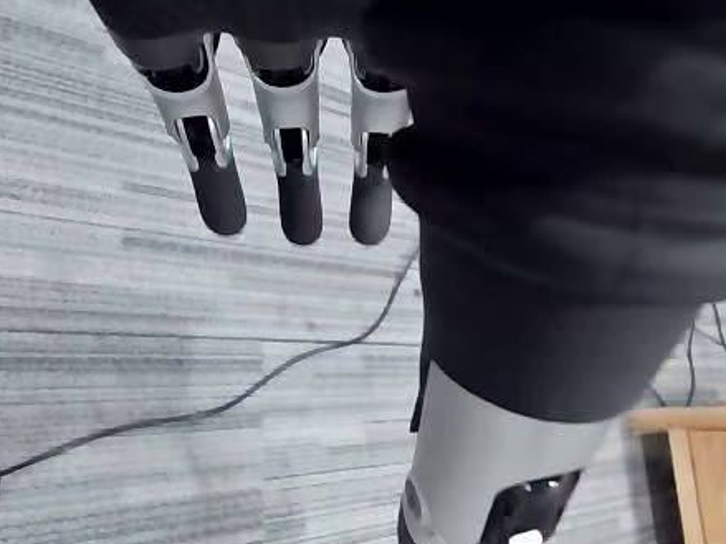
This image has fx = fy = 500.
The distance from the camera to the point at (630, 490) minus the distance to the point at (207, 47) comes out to 34.2 inches.
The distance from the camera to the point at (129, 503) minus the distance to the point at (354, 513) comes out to -4.6 inches.
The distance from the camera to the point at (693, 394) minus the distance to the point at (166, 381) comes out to 22.1 inches.
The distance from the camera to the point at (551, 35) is 1.8 inches.
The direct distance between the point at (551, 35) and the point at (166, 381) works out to 25.8 inches.
